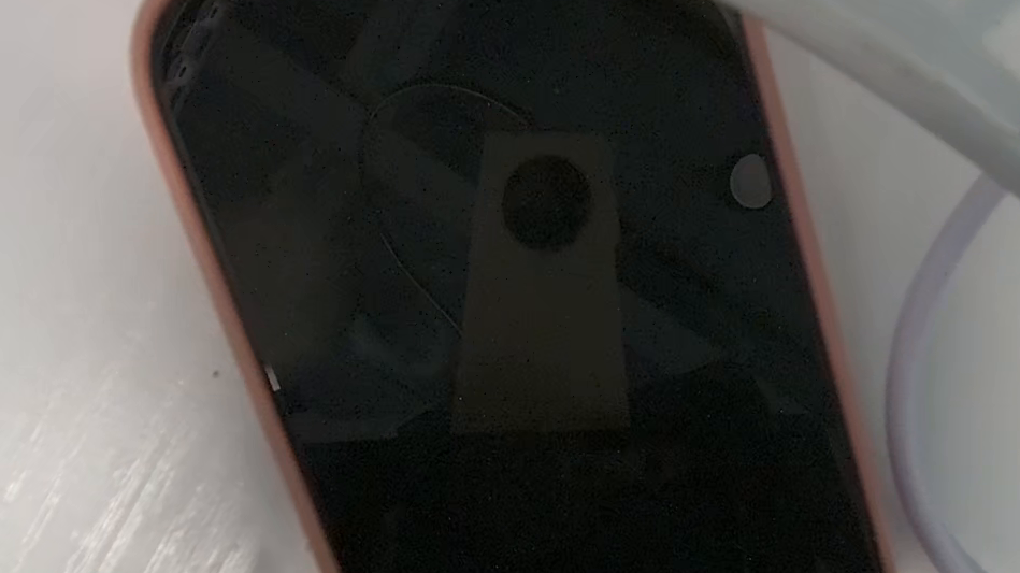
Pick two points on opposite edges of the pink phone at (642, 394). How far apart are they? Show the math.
Actual size ≈ 7.8 cm
Edge pixels: (287, 484), (840, 345)
Size in the image = √((840 - 287)² + (484 - 345)²) = 570 px
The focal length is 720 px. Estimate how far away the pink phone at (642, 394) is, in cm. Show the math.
Depth = focal length × actual size / size in the image = 720 × 7.8 / 570 = 9.9 cm
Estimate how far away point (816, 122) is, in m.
0.101
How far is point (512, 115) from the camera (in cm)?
9.5
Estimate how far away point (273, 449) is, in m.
0.097
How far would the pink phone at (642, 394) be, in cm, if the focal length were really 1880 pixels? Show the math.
Depth = focal length × actual size / size in the image = 1880 × 7.8 / 570 = 25.7 cm
